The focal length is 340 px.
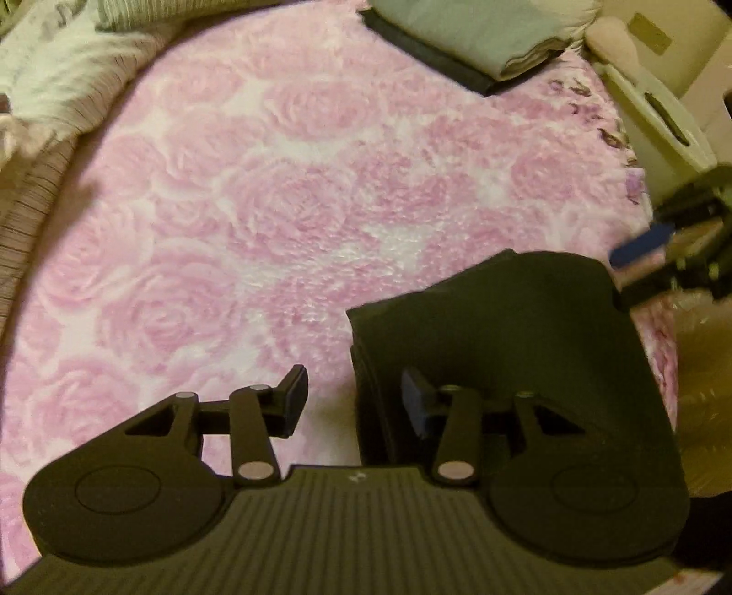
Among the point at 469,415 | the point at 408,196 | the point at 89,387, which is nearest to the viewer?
the point at 469,415

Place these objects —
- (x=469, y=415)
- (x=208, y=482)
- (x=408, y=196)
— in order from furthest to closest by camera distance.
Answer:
(x=408, y=196) > (x=469, y=415) > (x=208, y=482)

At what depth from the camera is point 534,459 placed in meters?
0.063

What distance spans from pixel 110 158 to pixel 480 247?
0.478 metres

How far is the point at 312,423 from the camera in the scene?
270 millimetres

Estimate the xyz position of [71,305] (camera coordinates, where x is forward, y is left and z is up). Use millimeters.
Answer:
(274, 316, -1)

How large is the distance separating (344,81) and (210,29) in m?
0.347

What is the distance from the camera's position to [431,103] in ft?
1.370

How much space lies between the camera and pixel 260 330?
29.2cm

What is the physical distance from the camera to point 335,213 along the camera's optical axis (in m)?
0.338

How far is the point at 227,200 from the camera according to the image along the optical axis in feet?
1.092

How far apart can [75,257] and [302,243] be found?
0.895 ft

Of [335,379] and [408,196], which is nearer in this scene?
[335,379]

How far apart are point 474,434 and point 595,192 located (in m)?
0.488

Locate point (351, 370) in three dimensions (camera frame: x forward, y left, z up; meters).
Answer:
(0.288, 0.011, -0.055)

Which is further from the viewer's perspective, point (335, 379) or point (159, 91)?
point (159, 91)

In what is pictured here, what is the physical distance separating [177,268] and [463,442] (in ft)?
1.031

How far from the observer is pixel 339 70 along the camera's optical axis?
427 mm

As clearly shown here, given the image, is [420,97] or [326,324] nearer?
[326,324]

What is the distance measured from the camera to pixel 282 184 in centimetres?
34.5

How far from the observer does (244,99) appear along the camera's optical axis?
39.0 centimetres

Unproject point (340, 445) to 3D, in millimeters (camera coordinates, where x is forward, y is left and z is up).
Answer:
(266, 20, -115)

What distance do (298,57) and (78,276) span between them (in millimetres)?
436
